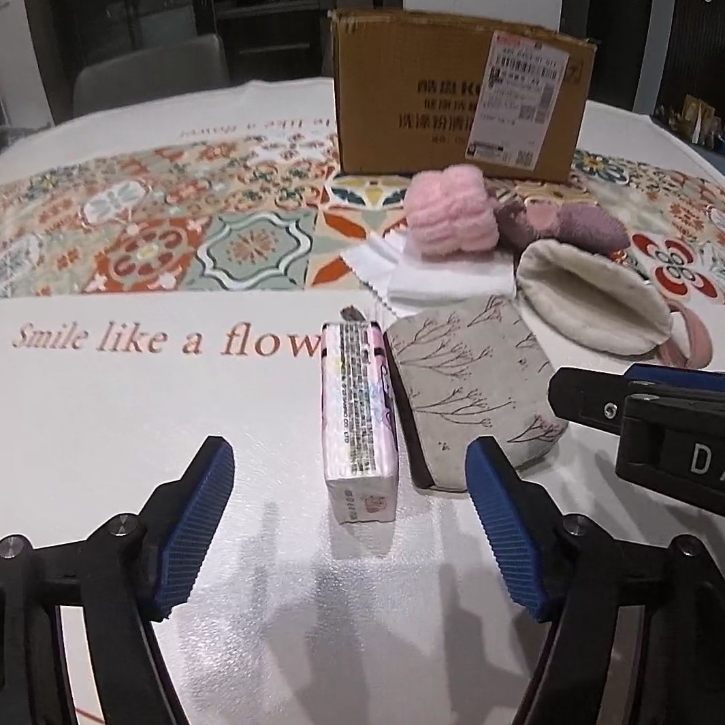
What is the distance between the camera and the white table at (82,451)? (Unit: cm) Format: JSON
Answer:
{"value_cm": 18.9}
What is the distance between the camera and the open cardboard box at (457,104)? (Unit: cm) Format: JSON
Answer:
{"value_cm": 31.3}
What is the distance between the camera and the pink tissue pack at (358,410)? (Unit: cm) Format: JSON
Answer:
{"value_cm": 14.8}
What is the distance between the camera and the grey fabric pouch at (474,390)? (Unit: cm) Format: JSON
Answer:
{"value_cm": 19.4}
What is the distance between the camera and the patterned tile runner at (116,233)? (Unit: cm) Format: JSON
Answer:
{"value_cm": 33.2}
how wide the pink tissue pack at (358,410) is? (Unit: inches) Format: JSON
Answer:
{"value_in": 1.0}
